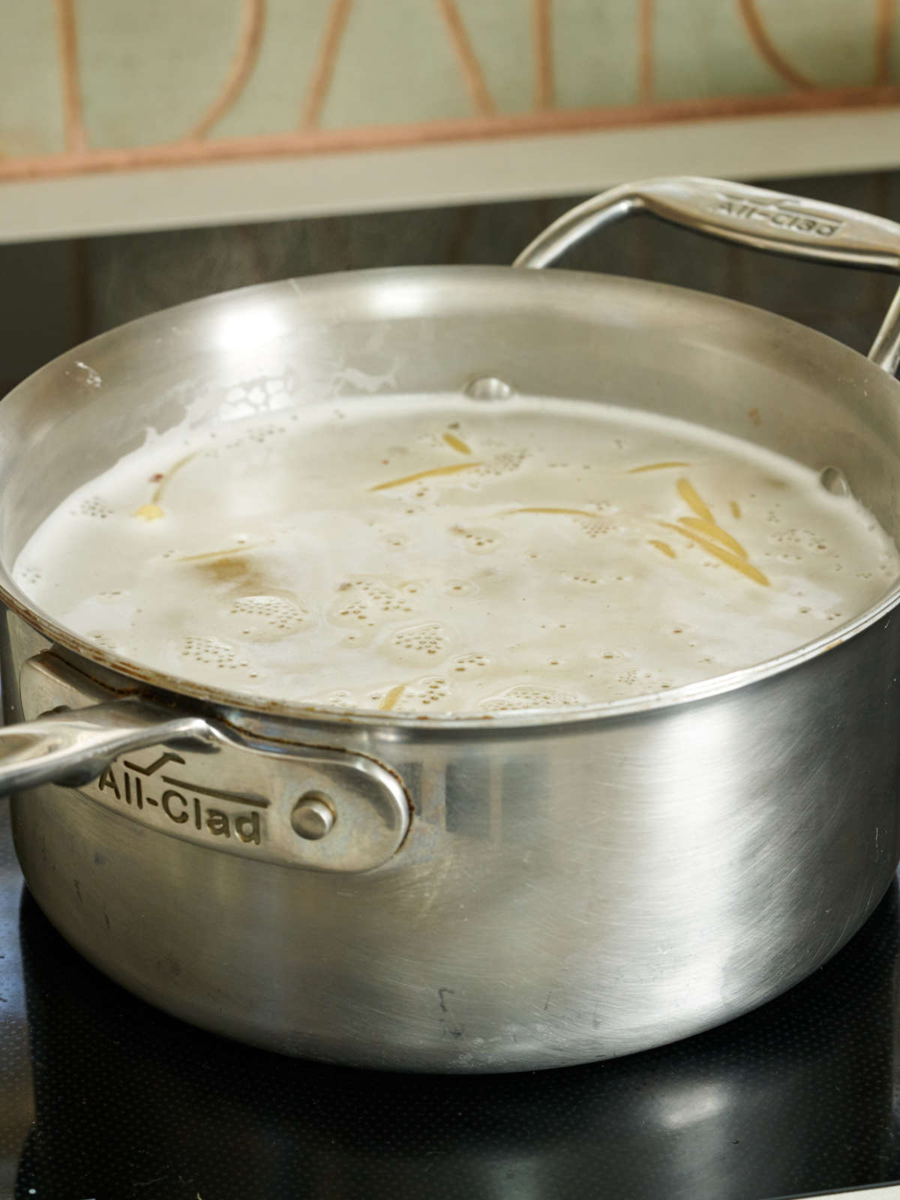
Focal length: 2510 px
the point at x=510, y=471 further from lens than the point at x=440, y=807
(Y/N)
Y
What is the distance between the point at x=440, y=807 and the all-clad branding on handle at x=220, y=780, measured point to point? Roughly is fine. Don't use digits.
five centimetres
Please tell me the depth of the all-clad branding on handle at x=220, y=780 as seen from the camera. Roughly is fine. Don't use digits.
sixty-one centimetres
